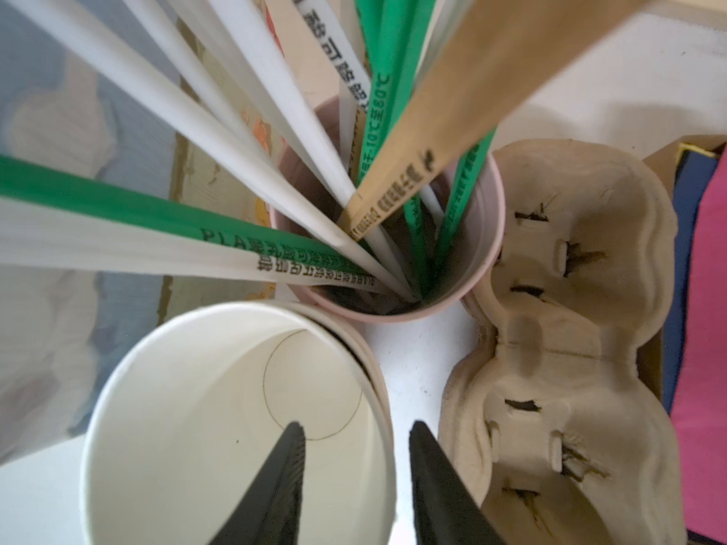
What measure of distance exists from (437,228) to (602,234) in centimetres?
10.6

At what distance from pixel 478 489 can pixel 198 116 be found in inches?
6.95

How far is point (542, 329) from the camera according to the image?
0.164 m

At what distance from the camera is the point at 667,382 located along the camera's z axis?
17.5 cm

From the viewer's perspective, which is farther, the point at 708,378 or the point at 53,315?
the point at 708,378

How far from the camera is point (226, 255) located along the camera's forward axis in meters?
0.076

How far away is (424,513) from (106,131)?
0.406 feet

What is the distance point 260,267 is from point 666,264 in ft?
0.669

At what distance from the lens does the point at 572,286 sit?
0.201 m

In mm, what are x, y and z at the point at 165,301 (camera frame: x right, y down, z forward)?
(-74, 10, 110)

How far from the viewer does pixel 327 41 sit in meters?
0.084

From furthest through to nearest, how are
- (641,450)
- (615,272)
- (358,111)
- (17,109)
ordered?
(615,272)
(641,450)
(358,111)
(17,109)

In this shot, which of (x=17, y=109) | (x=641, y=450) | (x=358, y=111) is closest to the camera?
(x=17, y=109)

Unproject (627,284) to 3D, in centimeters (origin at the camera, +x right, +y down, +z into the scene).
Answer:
(14.6, 0.6, 17.6)

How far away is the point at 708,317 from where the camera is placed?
0.181 metres

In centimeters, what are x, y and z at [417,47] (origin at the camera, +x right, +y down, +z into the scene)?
(1.4, -5.6, 8.1)

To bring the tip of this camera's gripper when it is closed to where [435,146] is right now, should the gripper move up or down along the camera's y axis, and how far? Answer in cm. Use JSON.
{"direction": "up", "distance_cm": 7.1}

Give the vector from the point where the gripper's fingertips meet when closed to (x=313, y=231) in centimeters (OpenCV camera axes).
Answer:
(-1.3, -6.3, 0.8)

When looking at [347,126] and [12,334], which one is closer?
[12,334]

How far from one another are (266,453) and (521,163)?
0.198 metres

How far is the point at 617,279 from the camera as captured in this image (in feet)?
0.594

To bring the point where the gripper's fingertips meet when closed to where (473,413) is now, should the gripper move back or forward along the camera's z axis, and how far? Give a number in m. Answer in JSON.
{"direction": "forward", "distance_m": 0.063}

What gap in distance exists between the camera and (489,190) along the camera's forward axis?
0.130m

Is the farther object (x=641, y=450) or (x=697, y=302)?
(x=697, y=302)

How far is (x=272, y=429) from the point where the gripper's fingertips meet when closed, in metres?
0.078

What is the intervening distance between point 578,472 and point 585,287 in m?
0.101

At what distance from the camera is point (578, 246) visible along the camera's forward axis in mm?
201
